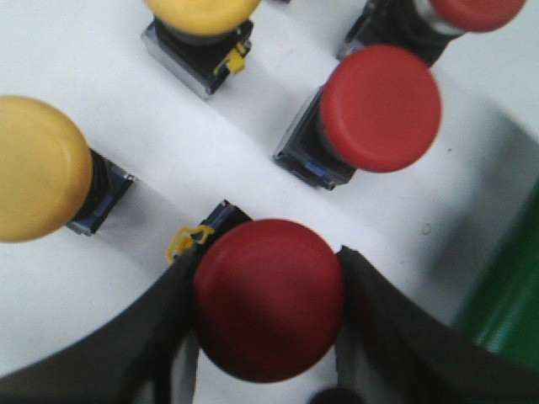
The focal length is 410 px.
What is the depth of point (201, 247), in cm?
12.6
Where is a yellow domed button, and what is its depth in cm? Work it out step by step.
Pixel: (45, 159)
Endpoints: (46, 104), (46, 234)
Size in the image = 234 - 104 = 130 px
Actual size: about 3.4 cm
Distance = focal length * actual size / size in the image = 410 * 3.4 / 130 = 10.7 cm
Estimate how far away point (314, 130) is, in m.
0.157
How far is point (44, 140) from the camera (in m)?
0.107
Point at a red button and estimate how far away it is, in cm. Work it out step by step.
Pixel: (381, 103)
Endpoints: (353, 53), (408, 164)
Size in the image = sqrt((408 - 353)^2 + (164 - 53)^2) = 124 px
Actual size: about 3.8 cm
Distance = focal length * actual size / size in the image = 410 * 3.8 / 124 = 12.6 cm
